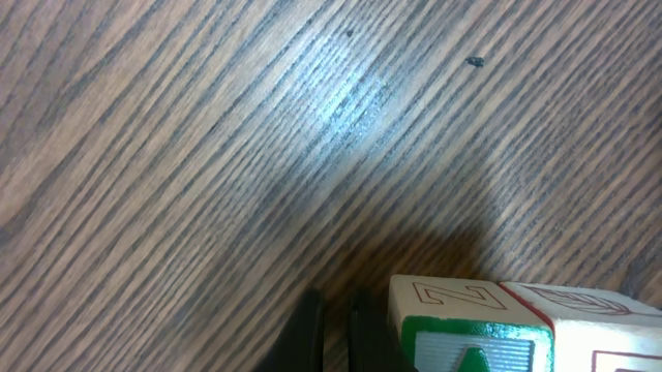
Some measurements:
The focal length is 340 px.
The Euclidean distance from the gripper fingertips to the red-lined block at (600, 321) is 2.5 inches.
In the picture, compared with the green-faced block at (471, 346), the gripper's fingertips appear higher.
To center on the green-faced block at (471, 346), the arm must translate right.
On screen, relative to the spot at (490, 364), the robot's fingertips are higher.
